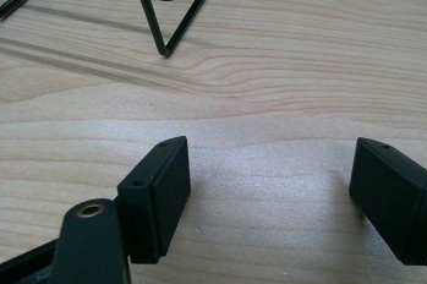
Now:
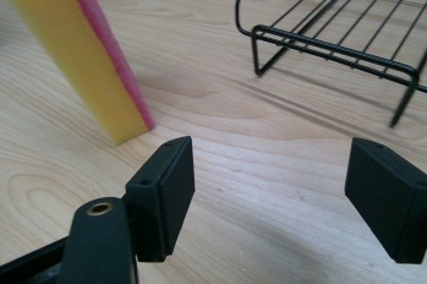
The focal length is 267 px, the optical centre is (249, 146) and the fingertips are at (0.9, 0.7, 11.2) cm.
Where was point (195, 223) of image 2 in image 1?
out of view
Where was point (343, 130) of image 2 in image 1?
[105, 73]
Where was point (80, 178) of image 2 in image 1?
out of view
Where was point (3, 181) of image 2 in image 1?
out of view
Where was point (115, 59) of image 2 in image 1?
out of view
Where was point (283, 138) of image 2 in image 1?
[18, 99]
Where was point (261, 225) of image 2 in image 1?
out of view
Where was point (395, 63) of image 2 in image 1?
out of view
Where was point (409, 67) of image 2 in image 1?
out of view
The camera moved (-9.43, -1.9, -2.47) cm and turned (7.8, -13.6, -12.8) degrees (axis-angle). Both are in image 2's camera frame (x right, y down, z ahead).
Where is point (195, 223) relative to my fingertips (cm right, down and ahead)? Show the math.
Same point in image 1: out of view, so can't triangulate
Depth ≈ 14.7 cm
Right of the camera = (x - centre x) · depth / focal length = (195 - 249) · 14.7 / 267 = -3.0 cm
Down from the camera = (y - centre y) · depth / focal length = (223 - 146) · 14.7 / 267 = 4.2 cm
From the fingertips = (right, down, depth) - fingertips = (-3.0, 4.2, 14.7) - (0.9, 0.7, 11.2) = (-3.9, 3.5, 3.5) cm
Is that point where the fingertips would close? no
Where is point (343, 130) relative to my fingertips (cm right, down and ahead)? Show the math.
Same point in image 1: (105, 73)
Lens distortion: small
Corrected for the turn = (105, 73) rotated by (-7.8, 13.6, 12.8) degrees = (195, 95)
Parallax in x = 195 - 343 = -148 px
Pixels from centre = 195 - 249 = -54 px
Depth = (focal length · move right - pixels from centre · move ahead) / parallax = (267 · (-9.43) - (-54) · (-2.47)) / (-148) = (-2517.81 - 133.38) / (-148) = -2651.19 / (-148) = 17.9 cm
Right of the camera = (x - centre x) · depth / focal length = (343 - 249) · 17.9 / 267 = 6.3 cm
Down from the camera = (y - centre y) · depth / focal length = (130 - 146) · 17.9 / 267 = -1.1 cm
From the fingertips = (right, down, depth) - fingertips = (6.3, -1.1, 17.9) - (0.9, 0.7, 11.2) = (5.4, -1.8, 6.7) cm
Is that point where the fingertips would close? no
